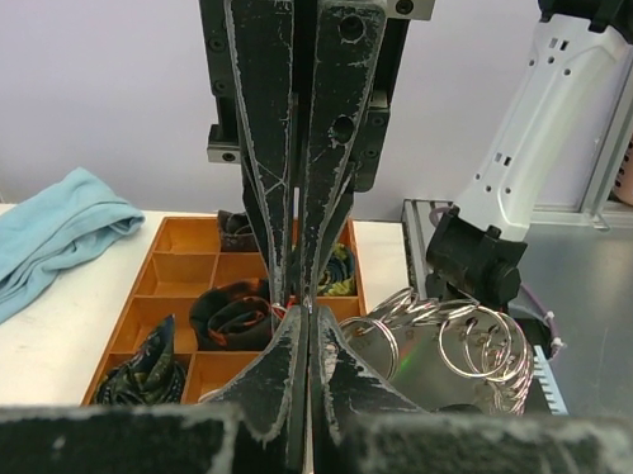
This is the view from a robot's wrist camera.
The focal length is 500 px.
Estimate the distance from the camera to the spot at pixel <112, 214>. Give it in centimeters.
68.2 cm
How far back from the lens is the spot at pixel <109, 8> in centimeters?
69.3 cm
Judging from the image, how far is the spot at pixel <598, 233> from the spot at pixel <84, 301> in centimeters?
73.6 cm
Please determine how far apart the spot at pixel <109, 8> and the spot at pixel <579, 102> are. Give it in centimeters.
61.4 cm
